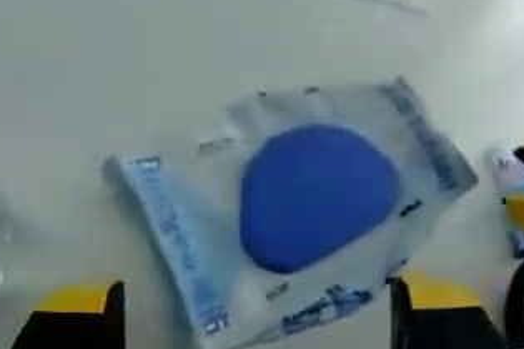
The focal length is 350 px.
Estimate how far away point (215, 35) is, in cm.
24.6
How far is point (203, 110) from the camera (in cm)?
21.3
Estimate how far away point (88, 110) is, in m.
0.192
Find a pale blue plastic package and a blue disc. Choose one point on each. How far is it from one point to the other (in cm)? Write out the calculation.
Pale blue plastic package: pixel (182, 178), depth: about 17.2 cm
Blue disc: pixel (321, 186), depth: about 19.3 cm
Gap in the image plane: about 7.4 cm
Depth gap = 19.3 - 17.2 = 2.1 cm
Distance = sqrt(gap in the image plane^2 + depth gap^2) = sqrt(7.4^2 + 2.1^2) = 7.7 cm
